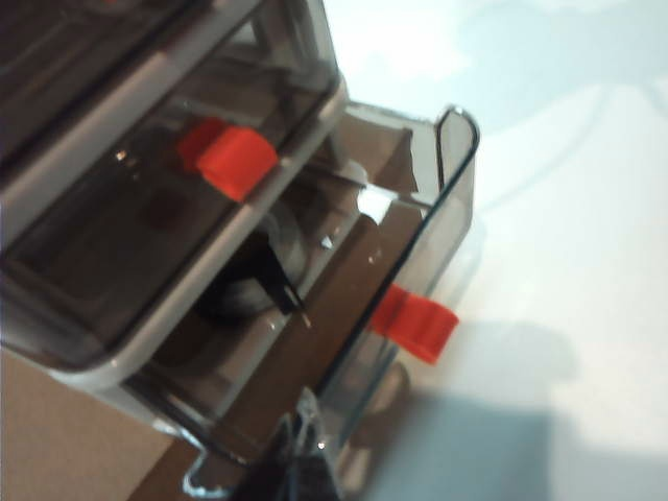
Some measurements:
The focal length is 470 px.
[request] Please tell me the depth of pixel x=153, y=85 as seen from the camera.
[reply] 11.1 cm.
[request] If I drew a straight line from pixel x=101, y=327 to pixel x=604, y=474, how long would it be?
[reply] 20.6 cm.
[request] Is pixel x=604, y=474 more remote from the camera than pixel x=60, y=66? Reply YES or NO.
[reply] YES.
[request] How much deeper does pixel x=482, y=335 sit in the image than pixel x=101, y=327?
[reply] 12.7 cm.
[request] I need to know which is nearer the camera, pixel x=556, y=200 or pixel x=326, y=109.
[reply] Pixel x=326, y=109.
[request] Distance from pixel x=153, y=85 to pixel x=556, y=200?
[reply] 24.7 cm.
